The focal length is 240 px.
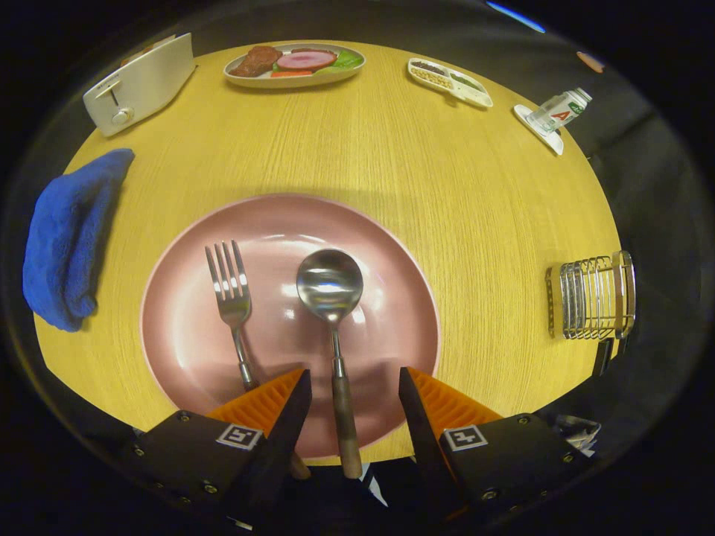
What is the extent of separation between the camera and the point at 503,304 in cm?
20.9

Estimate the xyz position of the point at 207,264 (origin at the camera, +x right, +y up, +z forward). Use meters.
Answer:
(-0.109, 0.003, 0.150)

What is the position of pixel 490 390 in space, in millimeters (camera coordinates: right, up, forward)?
(136, -144, 187)

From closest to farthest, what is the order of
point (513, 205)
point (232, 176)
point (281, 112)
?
point (232, 176) → point (281, 112) → point (513, 205)

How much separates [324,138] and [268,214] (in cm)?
11.9

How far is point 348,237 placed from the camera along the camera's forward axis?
0.170 meters

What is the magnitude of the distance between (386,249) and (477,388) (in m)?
0.179

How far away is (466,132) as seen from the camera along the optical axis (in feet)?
0.819

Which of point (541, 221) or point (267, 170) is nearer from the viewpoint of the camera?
point (267, 170)

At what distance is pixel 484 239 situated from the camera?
217mm

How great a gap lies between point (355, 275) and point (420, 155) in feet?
0.555

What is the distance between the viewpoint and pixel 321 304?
0.157 metres

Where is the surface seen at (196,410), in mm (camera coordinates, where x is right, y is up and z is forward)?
(-120, -119, 113)

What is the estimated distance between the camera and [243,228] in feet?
0.514

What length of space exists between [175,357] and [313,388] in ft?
0.362

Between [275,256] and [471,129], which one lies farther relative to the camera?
[471,129]

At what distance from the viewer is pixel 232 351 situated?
0.147 meters

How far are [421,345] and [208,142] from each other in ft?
0.975

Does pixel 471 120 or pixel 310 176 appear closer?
pixel 310 176

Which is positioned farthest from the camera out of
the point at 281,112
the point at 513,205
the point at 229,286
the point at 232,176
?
the point at 513,205

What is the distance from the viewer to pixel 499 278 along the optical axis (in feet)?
0.698

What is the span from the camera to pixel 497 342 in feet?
0.653
